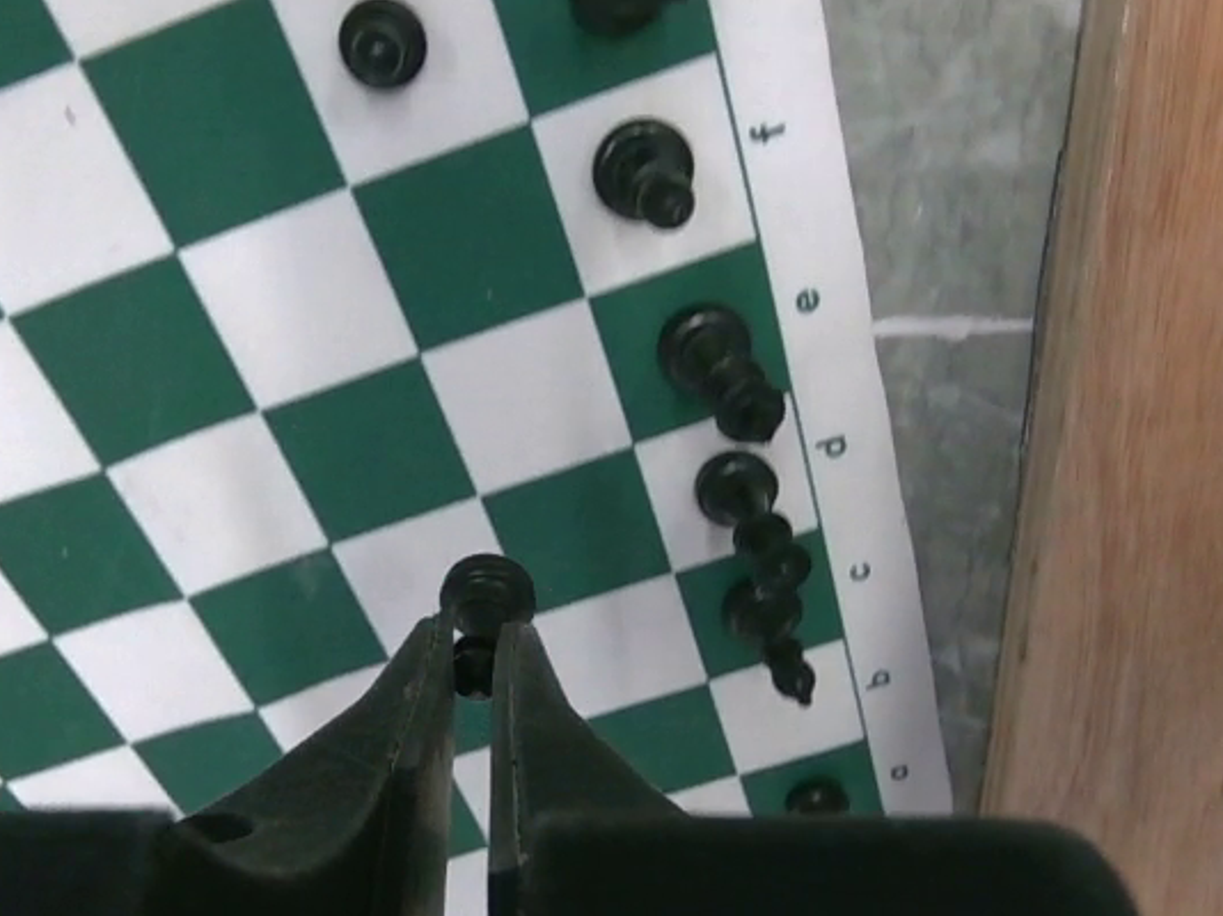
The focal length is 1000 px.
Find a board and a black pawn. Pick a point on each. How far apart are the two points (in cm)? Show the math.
Board: at (81, 335), depth ≈ 20.3 cm
Black pawn: at (379, 37), depth ≈ 17.4 cm
Gap in the image plane ≈ 8.0 cm
Depth gap = 20.3 - 17.4 = 2.9 cm
Straight-line distance = sqrt(gap in the image plane^2 + depth gap^2) = sqrt(8.0^2 + 2.9^2) = 8.5 cm
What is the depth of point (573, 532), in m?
0.236
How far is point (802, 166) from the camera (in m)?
0.196
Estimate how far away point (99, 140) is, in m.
0.185
